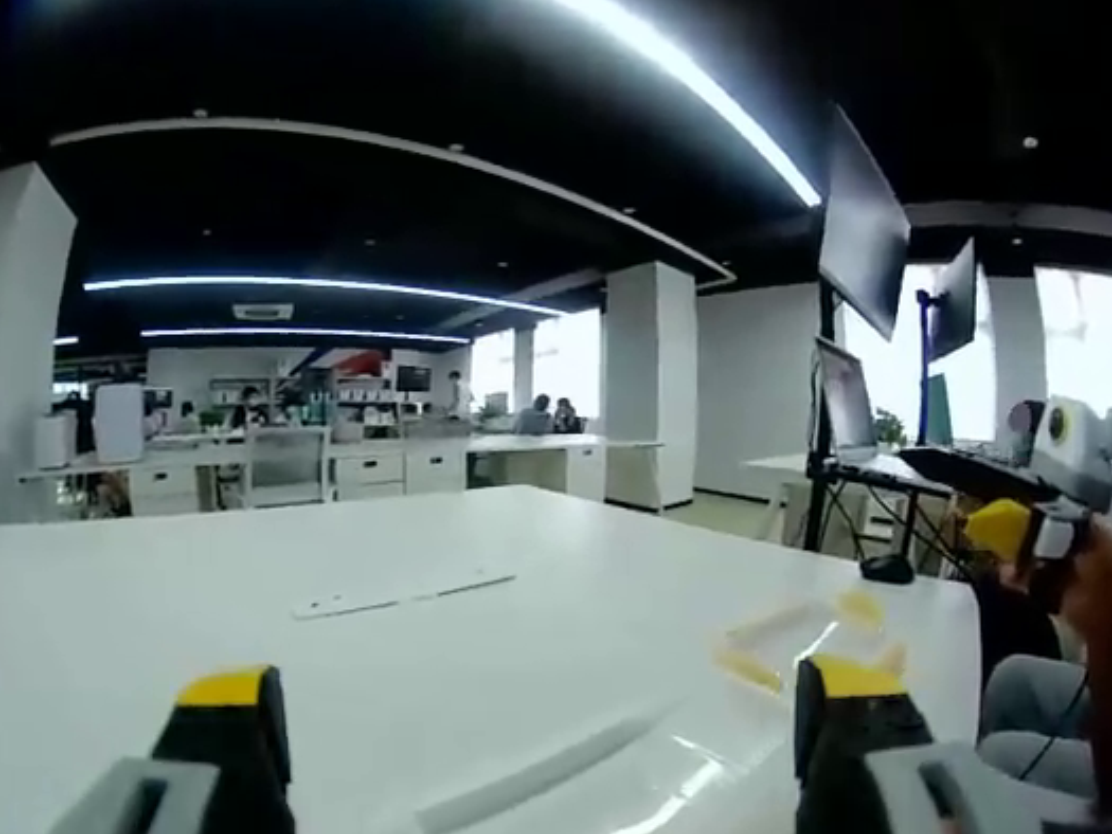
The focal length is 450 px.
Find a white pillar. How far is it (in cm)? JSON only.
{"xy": [649, 305], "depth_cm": 433.1}
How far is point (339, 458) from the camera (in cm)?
223.9
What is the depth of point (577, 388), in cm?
602.9
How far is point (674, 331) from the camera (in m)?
4.420
